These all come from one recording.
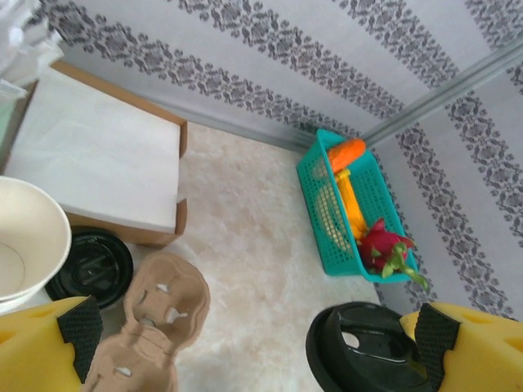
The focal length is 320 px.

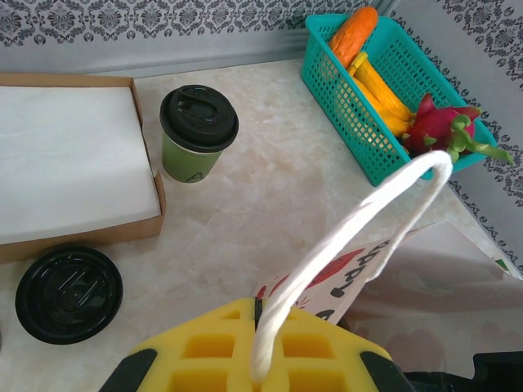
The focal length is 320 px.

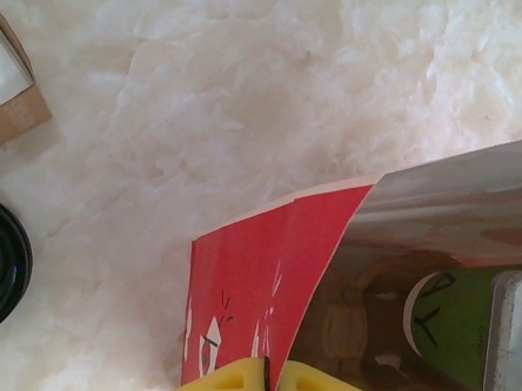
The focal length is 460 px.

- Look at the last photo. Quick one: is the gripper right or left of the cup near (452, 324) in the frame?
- Left
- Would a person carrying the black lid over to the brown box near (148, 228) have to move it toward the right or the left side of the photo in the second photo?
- Right
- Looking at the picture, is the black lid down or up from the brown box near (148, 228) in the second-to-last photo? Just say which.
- Down
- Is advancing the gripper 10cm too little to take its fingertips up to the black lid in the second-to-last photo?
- Yes
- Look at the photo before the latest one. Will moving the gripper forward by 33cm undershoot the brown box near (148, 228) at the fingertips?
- No
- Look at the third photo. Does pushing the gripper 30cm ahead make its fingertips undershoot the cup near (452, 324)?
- No
